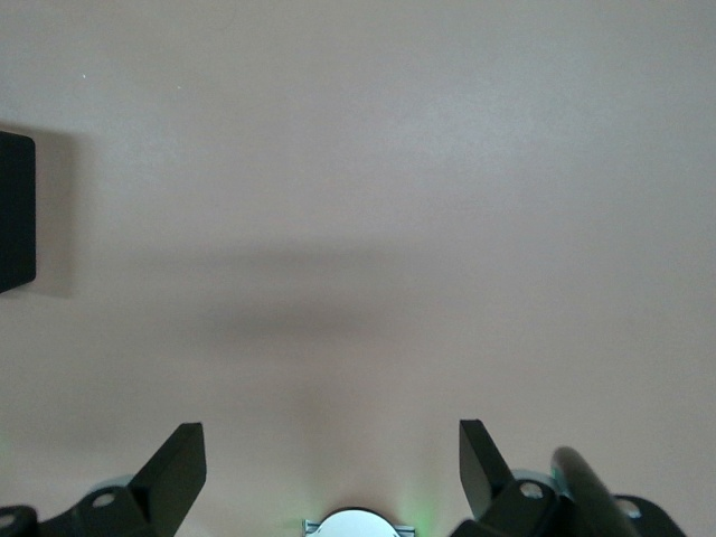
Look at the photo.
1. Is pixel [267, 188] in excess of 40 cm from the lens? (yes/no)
Yes.
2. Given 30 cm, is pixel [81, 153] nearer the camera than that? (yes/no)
No.
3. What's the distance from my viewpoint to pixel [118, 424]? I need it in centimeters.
Roughly 72.9 cm.
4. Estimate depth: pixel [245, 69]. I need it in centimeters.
The camera is 59.1 cm from pixel [245, 69].
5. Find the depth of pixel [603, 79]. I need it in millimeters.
549 mm or so.
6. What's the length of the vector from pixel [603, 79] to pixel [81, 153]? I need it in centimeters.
Somewhere around 73.6 cm.
